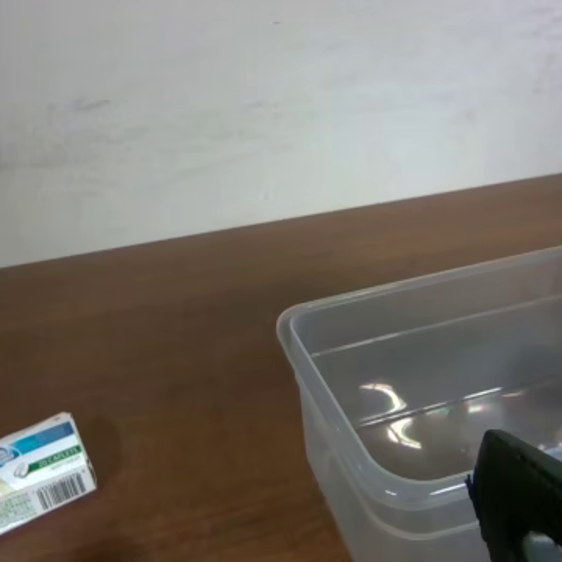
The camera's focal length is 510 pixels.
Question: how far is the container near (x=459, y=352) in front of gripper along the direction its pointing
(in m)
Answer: 0.195

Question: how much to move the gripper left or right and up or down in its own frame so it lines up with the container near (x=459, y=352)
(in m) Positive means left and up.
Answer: -0.141, -0.106

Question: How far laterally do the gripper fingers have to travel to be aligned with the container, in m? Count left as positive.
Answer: -0.141

